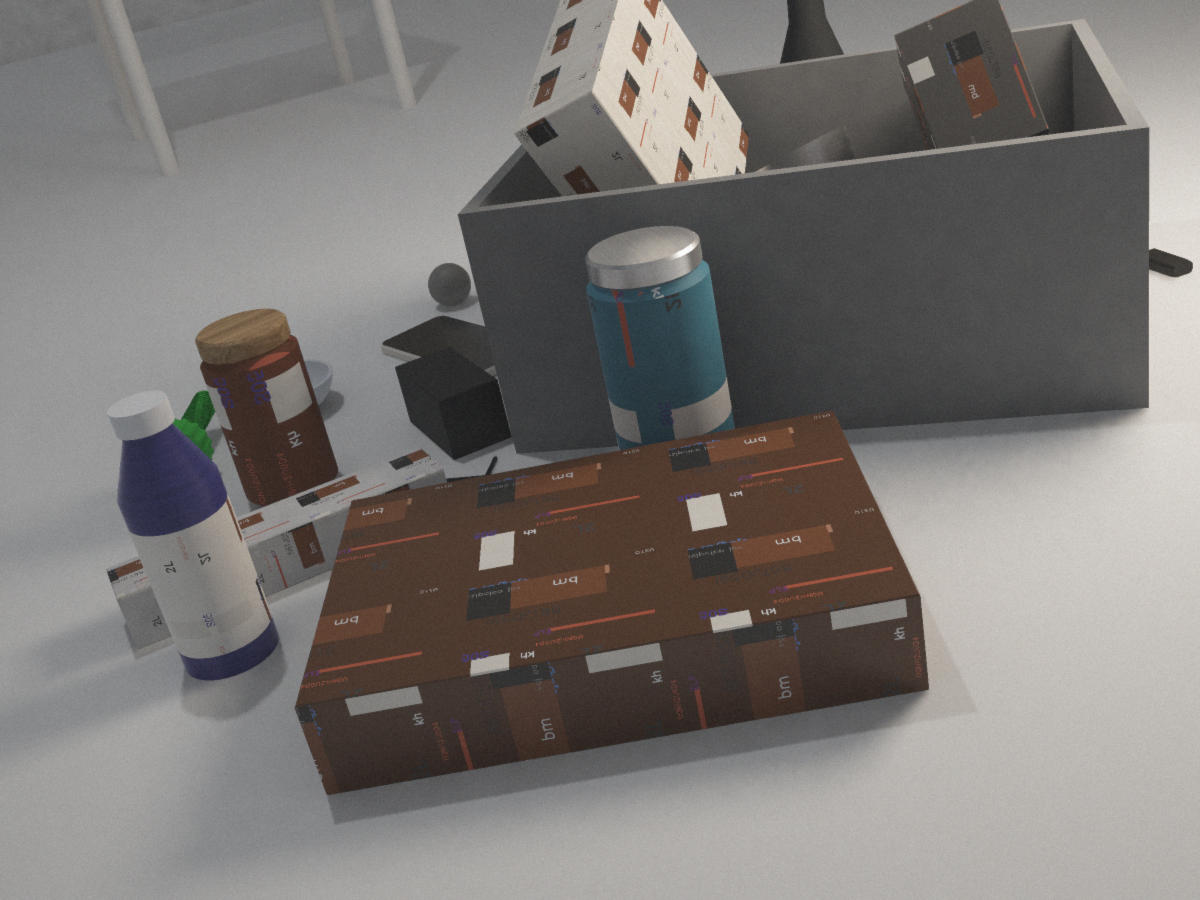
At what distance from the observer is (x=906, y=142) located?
101.6cm

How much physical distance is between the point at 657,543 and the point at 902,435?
23.2 centimetres

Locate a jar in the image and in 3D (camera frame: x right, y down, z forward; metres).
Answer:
(658,336), at (0.033, -0.063, 0.725)

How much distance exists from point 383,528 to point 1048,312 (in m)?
0.404

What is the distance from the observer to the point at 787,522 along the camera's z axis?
63.7cm

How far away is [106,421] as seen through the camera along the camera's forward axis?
1.083 metres

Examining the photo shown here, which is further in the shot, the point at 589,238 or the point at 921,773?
the point at 589,238

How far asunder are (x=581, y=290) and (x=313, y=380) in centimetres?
31.7

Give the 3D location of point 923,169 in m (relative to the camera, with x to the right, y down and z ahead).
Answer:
(0.183, -0.159, 0.736)

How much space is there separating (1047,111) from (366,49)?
1988 mm

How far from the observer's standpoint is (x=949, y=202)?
0.742 m

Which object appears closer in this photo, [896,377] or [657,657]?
[657,657]

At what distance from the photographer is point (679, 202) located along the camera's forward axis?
0.774m

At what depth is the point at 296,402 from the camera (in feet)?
2.788

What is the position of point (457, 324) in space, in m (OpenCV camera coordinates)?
(-0.121, -0.107, 1.106)

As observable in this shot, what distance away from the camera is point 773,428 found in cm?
72.9

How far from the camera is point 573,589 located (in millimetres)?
620

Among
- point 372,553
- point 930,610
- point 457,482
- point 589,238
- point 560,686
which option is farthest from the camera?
point 589,238

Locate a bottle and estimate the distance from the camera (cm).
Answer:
(189,543), 66.9 cm
